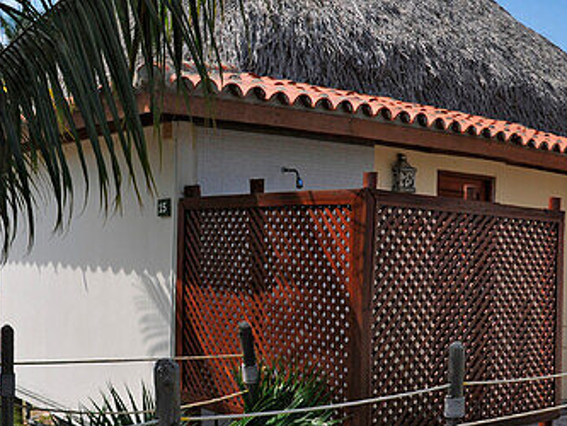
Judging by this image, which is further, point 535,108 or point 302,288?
point 535,108

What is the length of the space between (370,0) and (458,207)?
15.0 ft

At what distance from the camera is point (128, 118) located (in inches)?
141

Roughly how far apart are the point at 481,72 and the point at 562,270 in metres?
2.44

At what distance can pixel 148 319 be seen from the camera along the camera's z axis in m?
6.96

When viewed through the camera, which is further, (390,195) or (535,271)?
(535,271)

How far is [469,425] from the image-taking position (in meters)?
5.44

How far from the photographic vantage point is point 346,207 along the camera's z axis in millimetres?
5638

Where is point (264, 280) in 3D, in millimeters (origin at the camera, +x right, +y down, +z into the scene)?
(-150, 466, 6086)

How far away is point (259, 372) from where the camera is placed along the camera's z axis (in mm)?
6004

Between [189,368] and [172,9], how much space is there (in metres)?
3.63

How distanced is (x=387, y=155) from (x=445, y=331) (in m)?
2.27

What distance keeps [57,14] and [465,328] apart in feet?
12.1

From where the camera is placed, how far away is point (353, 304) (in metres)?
5.56

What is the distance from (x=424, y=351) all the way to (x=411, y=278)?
53 cm

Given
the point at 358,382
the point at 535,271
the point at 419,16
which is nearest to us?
the point at 358,382

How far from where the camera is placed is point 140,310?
277 inches

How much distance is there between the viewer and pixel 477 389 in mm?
6149

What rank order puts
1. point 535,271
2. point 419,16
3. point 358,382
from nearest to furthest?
point 358,382 < point 535,271 < point 419,16

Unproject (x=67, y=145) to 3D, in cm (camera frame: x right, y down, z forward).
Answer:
(-198, -62, 782)

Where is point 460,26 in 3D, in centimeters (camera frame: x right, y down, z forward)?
(204, -222, 1120)

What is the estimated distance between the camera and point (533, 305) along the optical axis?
21.9 feet
